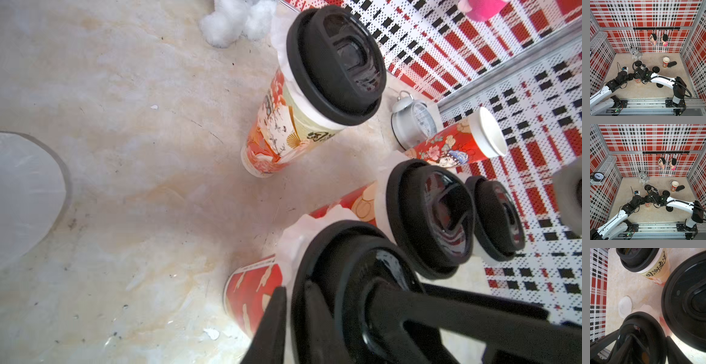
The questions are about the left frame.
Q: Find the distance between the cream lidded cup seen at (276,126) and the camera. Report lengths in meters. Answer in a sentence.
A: The cream lidded cup seen at (276,126) appears at a camera distance of 0.185 metres.
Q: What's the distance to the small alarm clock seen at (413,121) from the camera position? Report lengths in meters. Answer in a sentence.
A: The small alarm clock seen at (413,121) has a depth from the camera of 0.490 metres.
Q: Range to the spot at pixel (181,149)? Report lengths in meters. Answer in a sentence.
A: The spot at pixel (181,149) has a depth from the camera of 0.235 metres.
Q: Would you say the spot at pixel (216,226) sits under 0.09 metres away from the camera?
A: No.
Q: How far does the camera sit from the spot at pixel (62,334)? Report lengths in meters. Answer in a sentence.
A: The photo places the spot at pixel (62,334) at a depth of 0.157 metres.
